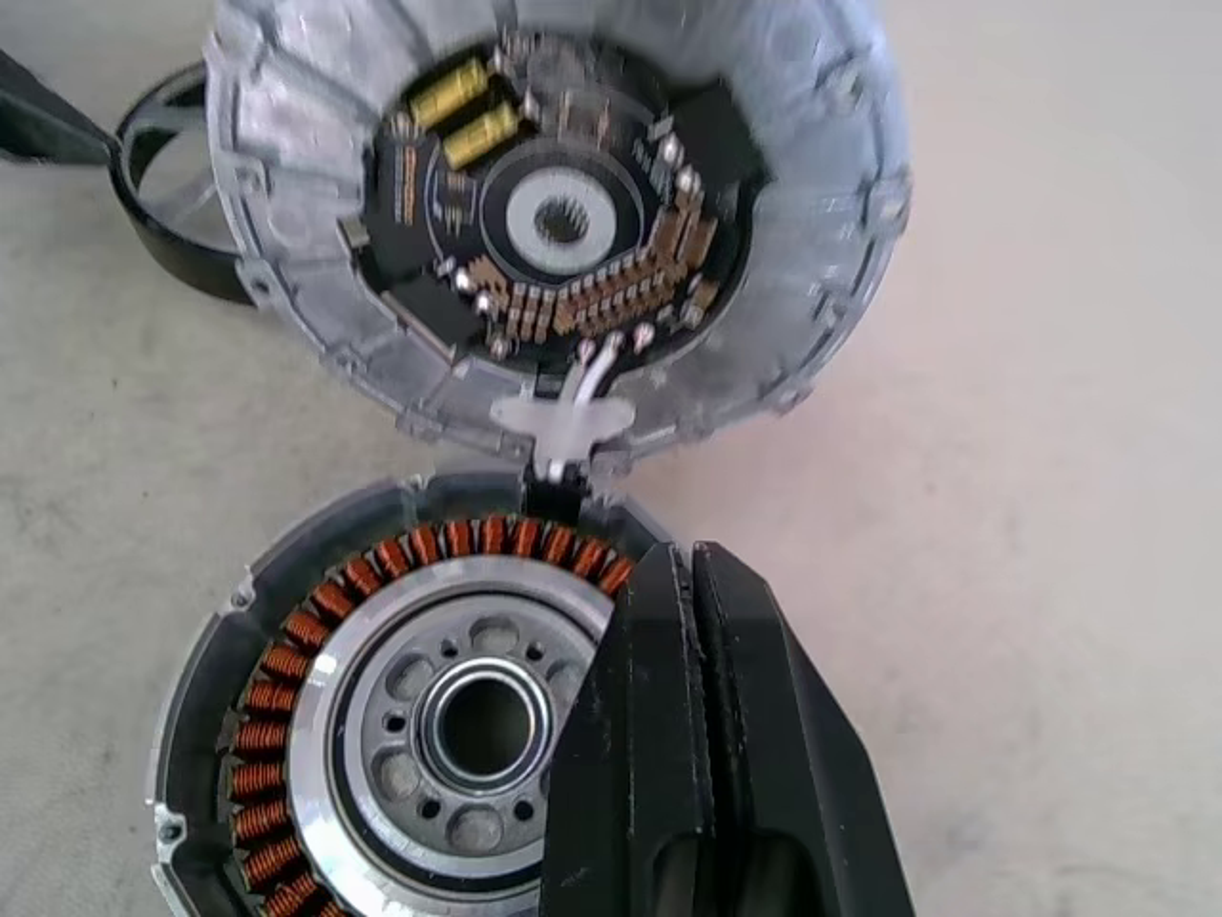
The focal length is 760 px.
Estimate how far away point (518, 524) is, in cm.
13.4
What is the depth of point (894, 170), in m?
0.095
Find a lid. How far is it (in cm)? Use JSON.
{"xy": [587, 234], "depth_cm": 10.7}
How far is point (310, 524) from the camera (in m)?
0.124
